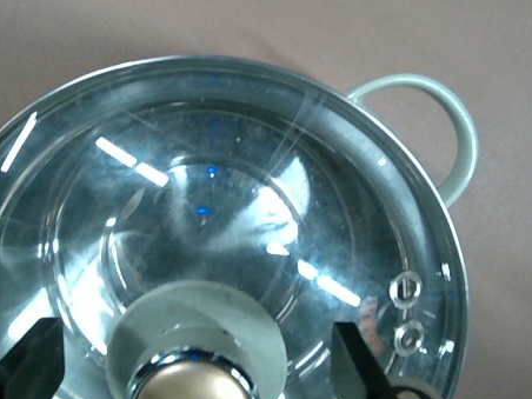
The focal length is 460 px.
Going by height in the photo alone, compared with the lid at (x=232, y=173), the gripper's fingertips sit lower.
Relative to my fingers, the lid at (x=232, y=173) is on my right.
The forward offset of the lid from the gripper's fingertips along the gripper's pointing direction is 12.6 cm.
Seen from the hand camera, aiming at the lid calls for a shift up.
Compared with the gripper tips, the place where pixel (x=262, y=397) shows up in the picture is lower.
